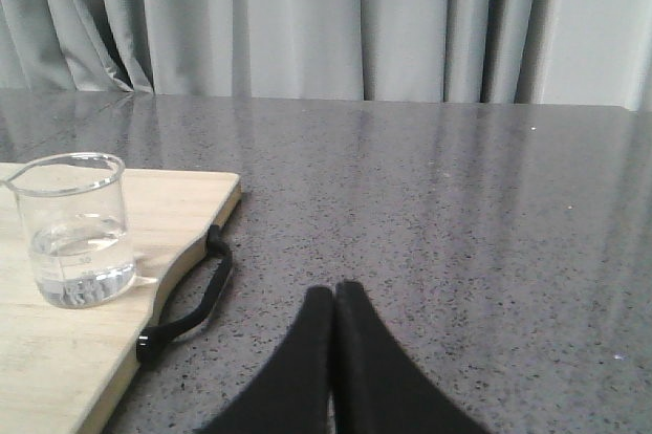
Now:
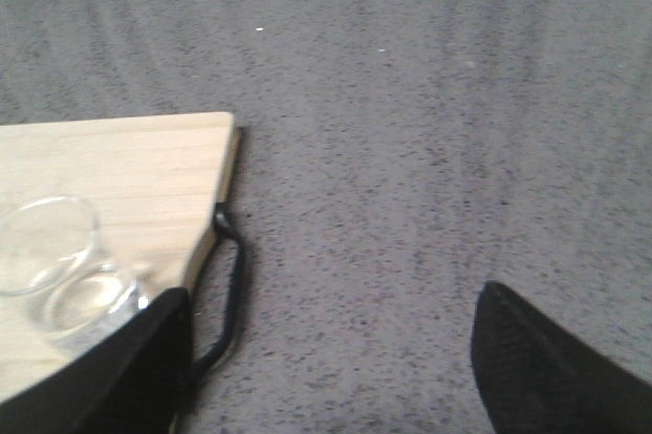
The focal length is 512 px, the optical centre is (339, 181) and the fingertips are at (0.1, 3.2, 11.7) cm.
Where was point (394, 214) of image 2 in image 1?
[370, 255]
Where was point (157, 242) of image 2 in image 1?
[156, 241]
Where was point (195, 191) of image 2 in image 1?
[195, 214]
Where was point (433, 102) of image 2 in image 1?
[413, 193]
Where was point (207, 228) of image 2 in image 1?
[200, 237]
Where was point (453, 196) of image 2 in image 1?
[424, 249]
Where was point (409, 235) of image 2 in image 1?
[382, 269]
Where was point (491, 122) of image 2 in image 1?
[461, 208]
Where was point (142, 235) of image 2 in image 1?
[142, 236]
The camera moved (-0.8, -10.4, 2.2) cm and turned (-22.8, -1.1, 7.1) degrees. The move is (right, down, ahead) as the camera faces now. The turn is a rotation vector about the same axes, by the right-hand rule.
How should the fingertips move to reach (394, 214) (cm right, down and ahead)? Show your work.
In image 1: (370, 255)
Lens distortion: small
Corrected for the turn = (370, 255) rotated by (22.8, 1.1, -7.1) degrees = (377, 43)
Parallax in y = 43 - 214 = -171 px
Pixels from centre = 43 - 181 = -138 px
Depth = (focal length * move down - pixels from centre * move ahead) / parallax = (512 * (-10.4) - (-138) * 2.2) / (-171) = (-5324.8 - (-303.6)) / (-171) = -5021.2 / (-171) = 29.4 cm
Right of the camera = (x - centre x) * depth / focal length = (394 - 339) * 29.4 / 512 = 3.2 cm
Down from the camera = (y - centre y) * depth / focal length = (214 - 181) * 29.4 / 512 = 1.9 cm
Offset = (right, down, depth) - fingertips = (3.2, 1.9, 29.4) - (0.1, 3.2, 11.7) = (3.1, -1.3, 17.7) cm
If I closed now, would that point be between the fingertips? no
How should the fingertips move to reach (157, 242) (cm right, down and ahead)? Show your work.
In image 1: (156, 241)
Lens distortion: small
Corrected for the turn = (156, 241) rotated by (22.8, 1.1, -7.1) degrees = (159, 57)
Parallax in y = 57 - 242 = -185 px
Pixels from centre = 57 - 181 = -124 px
Depth = (focal length * move down - pixels from centre * move ahead) / parallax = (512 * (-10.4) - (-124) * 2.2) / (-185) = (-5324.8 - (-272.8)) / (-185) = -5052 / (-185) = 27.3 cm
Right of the camera = (x - centre x) * depth / focal length = (157 - 339) * 27.3 / 512 = -9.7 cm
Down from the camera = (y - centre y) * depth / focal length = (242 - 181) * 27.3 / 512 = 3.3 cm
Offset = (right, down, depth) - fingertips = (-9.7, 3.3, 27.3) - (0.1, 3.2, 11.7) = (-9.8, 0.1, 15.6) cm
If I closed now, would that point be between the fingertips? no
